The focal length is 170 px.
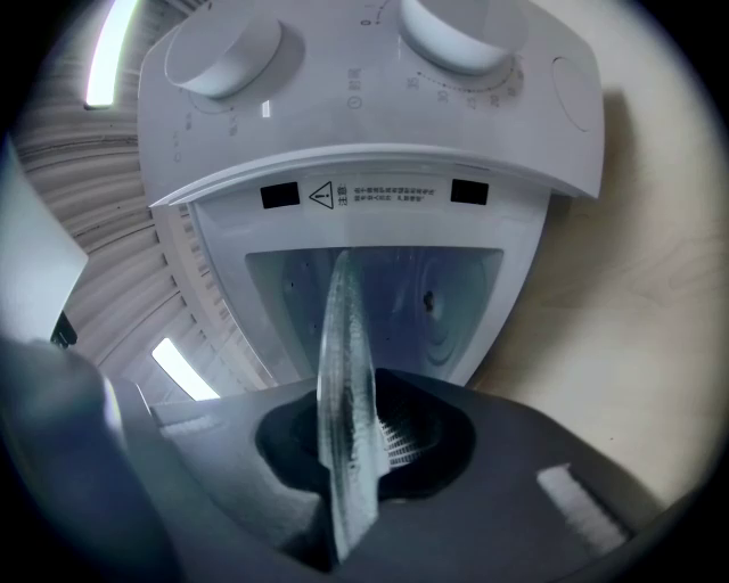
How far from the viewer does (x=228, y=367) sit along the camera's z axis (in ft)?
5.799

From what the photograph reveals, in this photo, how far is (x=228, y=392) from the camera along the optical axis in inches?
67.84

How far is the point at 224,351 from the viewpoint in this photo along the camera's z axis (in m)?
1.610

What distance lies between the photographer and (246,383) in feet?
6.405
